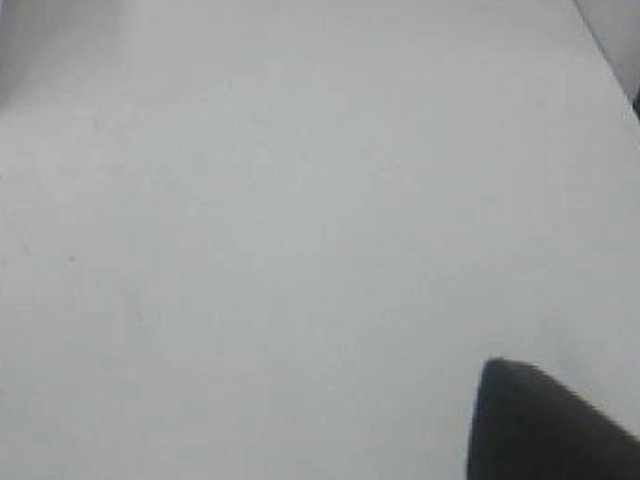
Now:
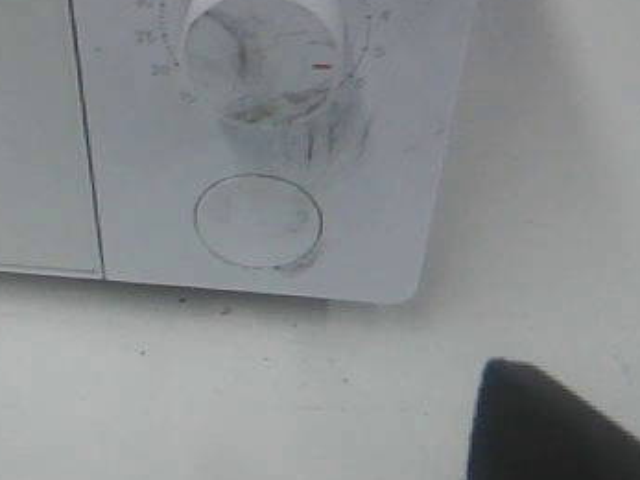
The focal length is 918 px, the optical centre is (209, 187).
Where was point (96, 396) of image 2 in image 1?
out of view
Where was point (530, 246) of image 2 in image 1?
[70, 68]
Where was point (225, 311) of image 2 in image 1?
out of view
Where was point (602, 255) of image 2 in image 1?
[108, 70]
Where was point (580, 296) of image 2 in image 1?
[89, 91]
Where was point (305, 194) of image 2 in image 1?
out of view
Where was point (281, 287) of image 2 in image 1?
out of view
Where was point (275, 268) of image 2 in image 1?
out of view
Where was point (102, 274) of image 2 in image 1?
out of view
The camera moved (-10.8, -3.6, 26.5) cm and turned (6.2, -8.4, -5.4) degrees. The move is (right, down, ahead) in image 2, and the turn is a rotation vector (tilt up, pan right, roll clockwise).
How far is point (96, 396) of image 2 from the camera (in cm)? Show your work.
In image 1: out of view, so can't triangulate
Depth by eye ≈ 26.9 cm
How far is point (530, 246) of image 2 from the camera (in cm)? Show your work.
In image 1: (70, 68)
Lens distortion: small
Corrected for the turn = (70, 68) rotated by (-6.2, 8.4, 5.4) degrees = (213, 163)
Shift in x = 213 − 530 = -317 px
Pixels from centre = 213 − 209 = 4 px
Depth = (focal length × move right − pixels from centre × move ahead) / shift = (918 × (-10.8) − 4 × 26.5) / (-317) = (-9914.4 − 106) / (-317) = -10020.4 / (-317) = 31.6 cm
